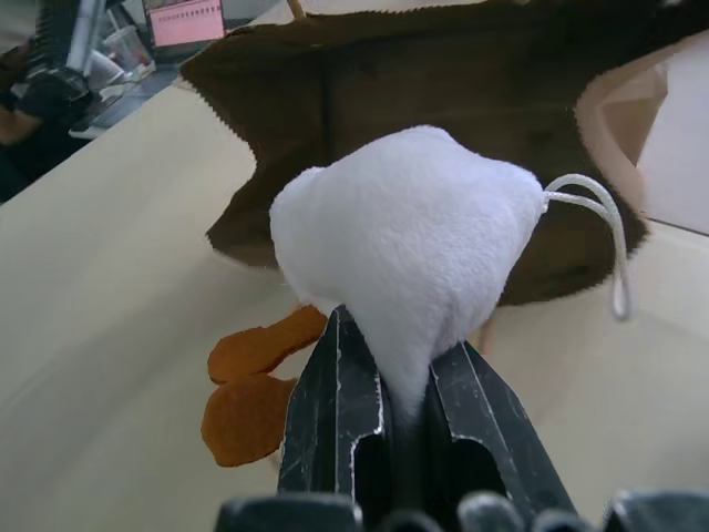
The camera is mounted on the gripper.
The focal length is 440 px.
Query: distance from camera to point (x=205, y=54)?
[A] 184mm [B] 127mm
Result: [A] 184mm
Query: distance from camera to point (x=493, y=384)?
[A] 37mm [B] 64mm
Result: [B] 64mm
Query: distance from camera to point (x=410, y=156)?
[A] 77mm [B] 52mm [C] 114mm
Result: [A] 77mm
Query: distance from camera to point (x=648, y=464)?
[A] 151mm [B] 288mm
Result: [A] 151mm
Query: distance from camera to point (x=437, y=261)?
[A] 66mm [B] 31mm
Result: [A] 66mm
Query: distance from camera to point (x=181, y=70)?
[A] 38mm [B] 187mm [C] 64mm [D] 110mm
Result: [B] 187mm
